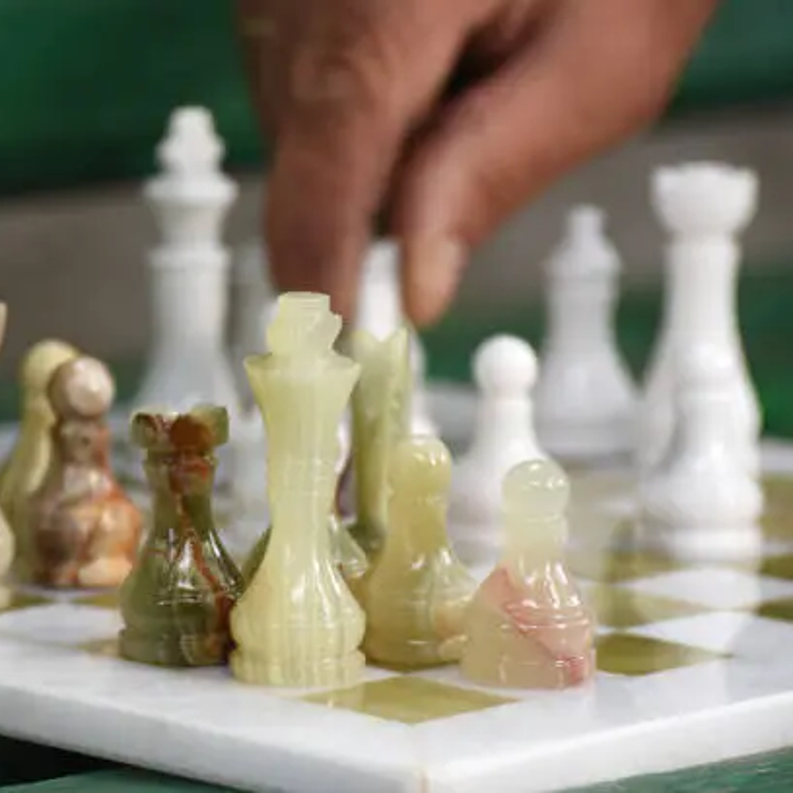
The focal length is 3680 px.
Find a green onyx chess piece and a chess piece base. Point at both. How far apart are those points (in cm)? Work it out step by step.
Green onyx chess piece: pixel (179, 547), depth: about 73.5 cm
Chess piece base: pixel (298, 671), depth: about 71.3 cm
Offset across the image: about 3.3 cm
Depth offset = 73.5 - 71.3 = 2.2 cm
Straight-line distance = sqrt(offset across the image^2 + depth offset^2) = sqrt(3.3^2 + 2.2^2) = 4.0 cm
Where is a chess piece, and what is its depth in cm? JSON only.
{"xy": [302, 496], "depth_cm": 72.4}
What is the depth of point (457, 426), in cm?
103.9
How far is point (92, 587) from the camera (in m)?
0.800
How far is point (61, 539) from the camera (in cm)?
79.8
